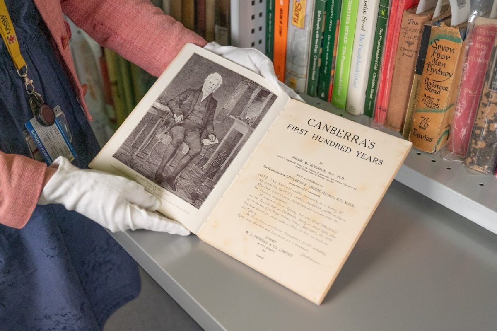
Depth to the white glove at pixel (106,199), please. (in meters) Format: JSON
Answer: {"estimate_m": 0.797}
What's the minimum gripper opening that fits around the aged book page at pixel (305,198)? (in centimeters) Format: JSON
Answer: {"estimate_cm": 15.8}
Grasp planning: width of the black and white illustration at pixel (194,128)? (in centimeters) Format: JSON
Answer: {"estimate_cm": 12.6}
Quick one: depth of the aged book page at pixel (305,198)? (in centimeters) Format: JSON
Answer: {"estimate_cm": 77.9}
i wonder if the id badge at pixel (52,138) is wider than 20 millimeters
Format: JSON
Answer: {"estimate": true}
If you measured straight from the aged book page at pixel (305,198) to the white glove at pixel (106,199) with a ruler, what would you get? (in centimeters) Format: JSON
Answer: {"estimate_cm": 23.6}
